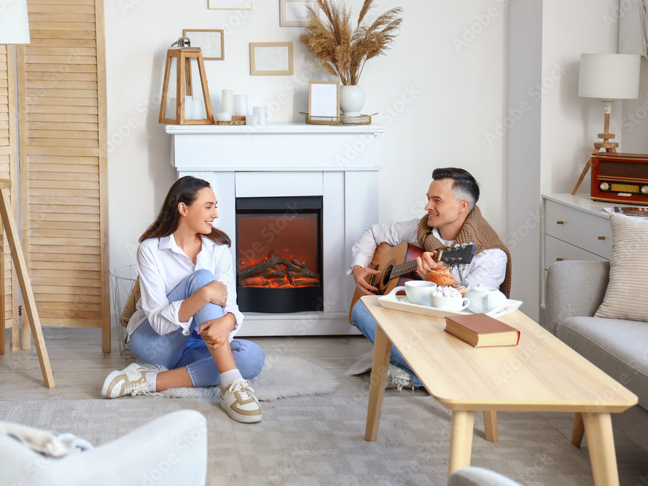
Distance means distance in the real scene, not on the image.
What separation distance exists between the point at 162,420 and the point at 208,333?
1.43m

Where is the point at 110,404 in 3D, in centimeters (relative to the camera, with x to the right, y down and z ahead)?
(-83, 63, 268)

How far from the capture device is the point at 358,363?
3.13 m

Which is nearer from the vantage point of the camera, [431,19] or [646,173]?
[646,173]

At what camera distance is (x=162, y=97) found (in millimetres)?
3549

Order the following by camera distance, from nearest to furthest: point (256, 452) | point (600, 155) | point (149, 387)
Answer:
point (256, 452) < point (149, 387) < point (600, 155)

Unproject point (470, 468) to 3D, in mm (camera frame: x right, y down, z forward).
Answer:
(222, 342, 1044)

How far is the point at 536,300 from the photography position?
369cm

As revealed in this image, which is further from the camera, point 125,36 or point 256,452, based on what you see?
point 125,36

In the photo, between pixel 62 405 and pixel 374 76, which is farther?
pixel 374 76

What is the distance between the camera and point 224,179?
351 cm

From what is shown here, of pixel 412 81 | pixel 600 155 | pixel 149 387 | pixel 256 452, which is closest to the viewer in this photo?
pixel 256 452

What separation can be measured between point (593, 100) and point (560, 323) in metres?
1.59

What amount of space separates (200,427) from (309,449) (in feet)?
3.82

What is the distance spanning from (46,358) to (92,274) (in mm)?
589

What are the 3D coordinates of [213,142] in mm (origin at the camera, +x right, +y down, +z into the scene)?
(-558, -506, 3468)

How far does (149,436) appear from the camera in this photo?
1.14m

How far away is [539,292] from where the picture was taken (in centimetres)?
363

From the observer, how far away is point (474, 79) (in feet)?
12.7

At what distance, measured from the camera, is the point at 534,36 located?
355cm

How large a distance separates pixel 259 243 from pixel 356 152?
2.31 feet

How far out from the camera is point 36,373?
3.05 meters

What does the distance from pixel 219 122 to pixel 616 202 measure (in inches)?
77.8
